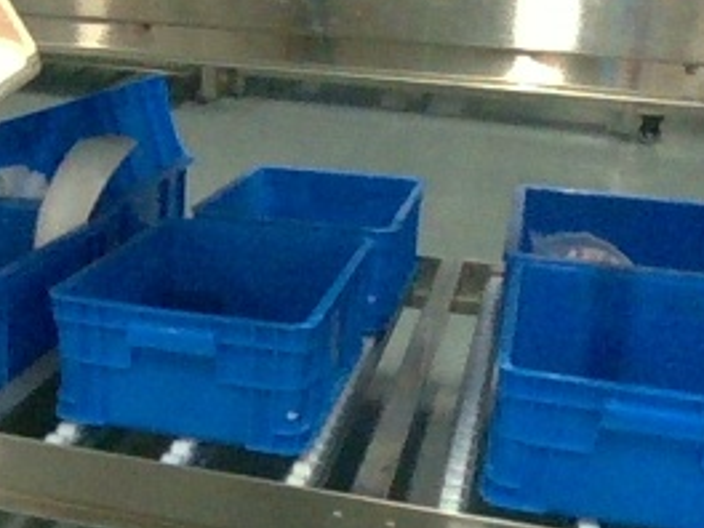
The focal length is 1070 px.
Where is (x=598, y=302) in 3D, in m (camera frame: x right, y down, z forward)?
(0.335, 0.057, 1.517)

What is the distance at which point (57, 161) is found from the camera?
174.1cm

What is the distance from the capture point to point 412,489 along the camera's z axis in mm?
1310

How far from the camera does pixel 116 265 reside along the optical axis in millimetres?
1442

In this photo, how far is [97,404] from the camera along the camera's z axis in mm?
1292

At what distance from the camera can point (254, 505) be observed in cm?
114.3

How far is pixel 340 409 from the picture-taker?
1.379 meters

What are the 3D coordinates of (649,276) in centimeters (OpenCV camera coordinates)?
(39.5, 2.0, 148.9)

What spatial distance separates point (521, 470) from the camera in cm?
117.3

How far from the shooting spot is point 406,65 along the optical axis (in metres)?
0.874

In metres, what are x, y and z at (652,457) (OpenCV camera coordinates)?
(0.310, 0.204, 1.135)

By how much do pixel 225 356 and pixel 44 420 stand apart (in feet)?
0.966

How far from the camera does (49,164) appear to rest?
5.695ft
